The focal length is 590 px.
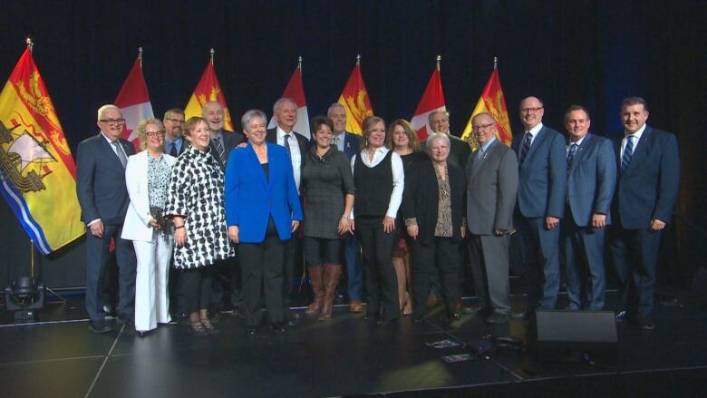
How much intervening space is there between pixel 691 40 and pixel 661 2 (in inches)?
22.6

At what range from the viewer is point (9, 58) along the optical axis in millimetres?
5430

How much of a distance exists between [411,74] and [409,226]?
298 centimetres

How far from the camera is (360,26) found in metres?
6.40

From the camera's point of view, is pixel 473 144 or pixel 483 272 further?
pixel 473 144

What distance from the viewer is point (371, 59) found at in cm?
643

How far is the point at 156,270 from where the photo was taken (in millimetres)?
3963

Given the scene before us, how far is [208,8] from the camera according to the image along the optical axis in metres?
5.97

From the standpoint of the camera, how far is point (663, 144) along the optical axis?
12.8ft

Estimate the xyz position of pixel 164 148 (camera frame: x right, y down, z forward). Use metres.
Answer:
(-1.31, -0.35, 4.12)

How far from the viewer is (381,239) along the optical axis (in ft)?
13.1

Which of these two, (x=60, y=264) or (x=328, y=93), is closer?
(x=60, y=264)

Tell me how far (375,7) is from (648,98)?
3064mm

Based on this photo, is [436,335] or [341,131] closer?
[436,335]

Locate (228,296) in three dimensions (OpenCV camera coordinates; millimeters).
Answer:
(-1108, 871, 5281)

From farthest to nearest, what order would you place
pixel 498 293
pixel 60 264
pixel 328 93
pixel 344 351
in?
pixel 328 93 > pixel 60 264 > pixel 498 293 > pixel 344 351

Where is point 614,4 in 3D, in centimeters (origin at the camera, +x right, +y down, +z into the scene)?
(289, -214, 657)

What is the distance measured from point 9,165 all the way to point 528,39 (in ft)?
17.8

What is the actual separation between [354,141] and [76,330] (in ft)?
8.17

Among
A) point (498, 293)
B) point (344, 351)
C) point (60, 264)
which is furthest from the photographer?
point (60, 264)

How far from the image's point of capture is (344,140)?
4852 mm

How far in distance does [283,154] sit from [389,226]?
2.77 ft

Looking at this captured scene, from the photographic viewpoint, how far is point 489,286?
4.11 m
